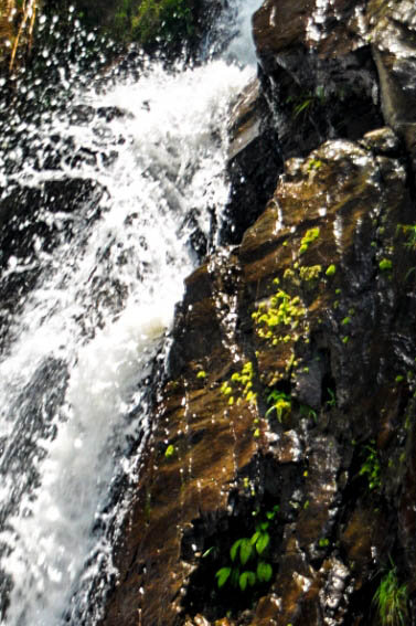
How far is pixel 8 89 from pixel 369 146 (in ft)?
9.78

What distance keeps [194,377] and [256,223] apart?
69cm

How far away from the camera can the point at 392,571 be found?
2864 mm

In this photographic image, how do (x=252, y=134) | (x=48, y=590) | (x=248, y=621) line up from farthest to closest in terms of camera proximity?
(x=252, y=134)
(x=48, y=590)
(x=248, y=621)

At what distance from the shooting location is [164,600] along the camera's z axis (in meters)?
3.23

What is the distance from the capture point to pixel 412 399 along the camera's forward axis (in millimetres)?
2968

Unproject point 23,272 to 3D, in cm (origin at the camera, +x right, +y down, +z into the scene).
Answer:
(-106, -23, 496)

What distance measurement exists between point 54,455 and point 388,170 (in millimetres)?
2057

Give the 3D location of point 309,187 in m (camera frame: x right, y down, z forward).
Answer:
(0.40, -0.50, 3.45)

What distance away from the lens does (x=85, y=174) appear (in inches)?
203

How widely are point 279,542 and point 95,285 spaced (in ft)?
6.75

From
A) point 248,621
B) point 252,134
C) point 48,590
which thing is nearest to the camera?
point 248,621

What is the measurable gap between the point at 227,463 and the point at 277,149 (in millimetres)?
1806

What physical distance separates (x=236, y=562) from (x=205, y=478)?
330 millimetres

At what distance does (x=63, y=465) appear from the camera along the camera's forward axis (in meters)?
4.08

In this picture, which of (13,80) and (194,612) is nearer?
(194,612)

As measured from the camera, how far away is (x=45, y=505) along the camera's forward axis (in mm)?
4011

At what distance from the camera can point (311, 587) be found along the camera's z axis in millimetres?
2929

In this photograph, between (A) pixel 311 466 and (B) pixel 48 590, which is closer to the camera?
(A) pixel 311 466

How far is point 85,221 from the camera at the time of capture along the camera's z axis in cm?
499

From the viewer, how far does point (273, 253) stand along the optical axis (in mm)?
3470

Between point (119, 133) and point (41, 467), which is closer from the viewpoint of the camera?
point (41, 467)

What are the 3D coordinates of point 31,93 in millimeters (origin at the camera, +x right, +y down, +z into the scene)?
(-1128, -1404, 5481)
